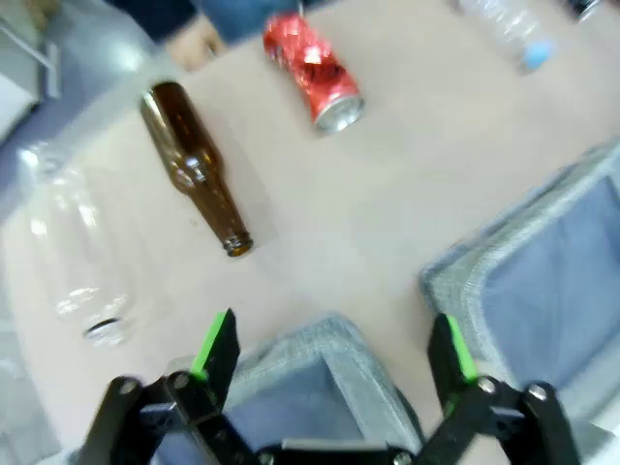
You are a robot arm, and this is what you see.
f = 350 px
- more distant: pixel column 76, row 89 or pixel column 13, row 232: pixel column 76, row 89
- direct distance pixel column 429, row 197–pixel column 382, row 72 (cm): 13.7
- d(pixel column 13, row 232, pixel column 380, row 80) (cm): 43.2
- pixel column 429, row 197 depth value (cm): 29.4
